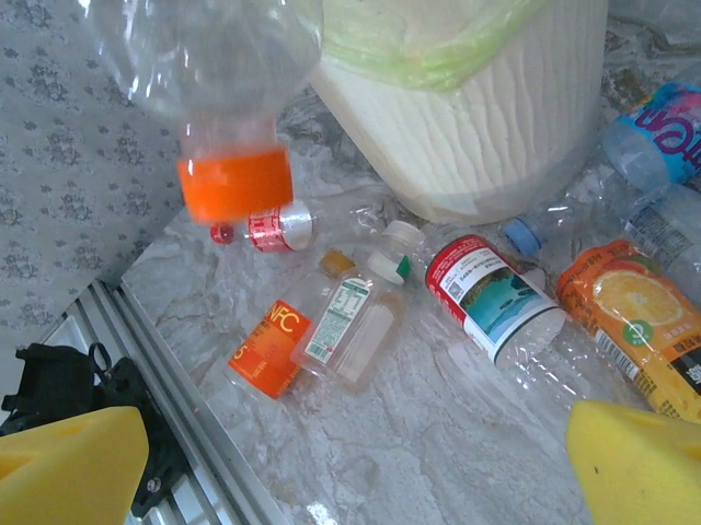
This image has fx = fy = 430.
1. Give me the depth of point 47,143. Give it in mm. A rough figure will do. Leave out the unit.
579
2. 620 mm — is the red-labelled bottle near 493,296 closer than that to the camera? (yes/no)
Yes
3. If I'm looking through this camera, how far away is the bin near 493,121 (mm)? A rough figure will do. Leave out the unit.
297
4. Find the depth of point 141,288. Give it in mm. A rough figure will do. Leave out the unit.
623
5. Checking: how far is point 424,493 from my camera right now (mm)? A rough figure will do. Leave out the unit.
320
